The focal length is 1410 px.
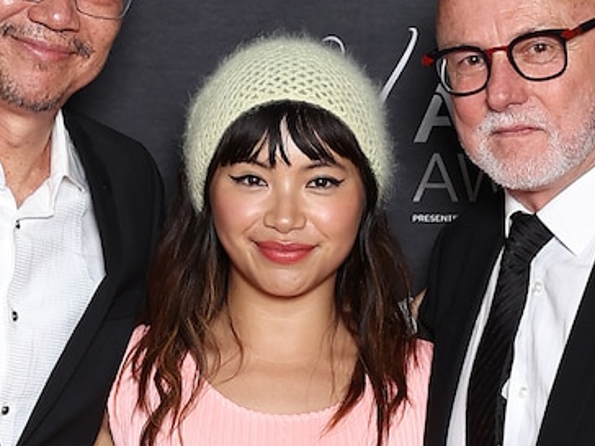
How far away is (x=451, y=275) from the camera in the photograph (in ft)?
7.08

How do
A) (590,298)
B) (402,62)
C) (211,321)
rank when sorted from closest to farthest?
(590,298)
(211,321)
(402,62)

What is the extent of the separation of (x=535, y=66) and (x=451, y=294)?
438 mm

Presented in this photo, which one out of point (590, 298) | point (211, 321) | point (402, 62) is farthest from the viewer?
point (402, 62)

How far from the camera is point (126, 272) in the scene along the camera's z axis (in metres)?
2.12

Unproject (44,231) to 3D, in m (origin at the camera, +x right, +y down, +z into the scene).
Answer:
(-0.37, 0.01, 2.02)

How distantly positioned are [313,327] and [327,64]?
391 mm

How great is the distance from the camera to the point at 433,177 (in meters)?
2.68

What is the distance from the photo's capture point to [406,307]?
220 centimetres

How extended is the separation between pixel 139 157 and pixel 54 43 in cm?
41

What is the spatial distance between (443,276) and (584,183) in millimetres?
397

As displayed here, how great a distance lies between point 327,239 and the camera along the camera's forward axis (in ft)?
6.58

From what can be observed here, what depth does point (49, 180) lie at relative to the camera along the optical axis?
6.69ft

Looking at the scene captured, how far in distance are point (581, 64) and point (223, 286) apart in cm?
66

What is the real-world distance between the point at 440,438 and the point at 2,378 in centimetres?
60

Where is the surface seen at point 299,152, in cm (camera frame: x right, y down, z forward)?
(0, -10, 200)

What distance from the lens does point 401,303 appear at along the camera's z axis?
2174 millimetres

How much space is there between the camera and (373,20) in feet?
8.65

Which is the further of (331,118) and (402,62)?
(402,62)

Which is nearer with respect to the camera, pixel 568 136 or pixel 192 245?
pixel 568 136

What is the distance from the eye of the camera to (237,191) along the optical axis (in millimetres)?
2014

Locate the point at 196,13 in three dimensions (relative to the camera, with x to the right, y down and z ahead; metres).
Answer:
(-0.19, -0.39, 2.63)
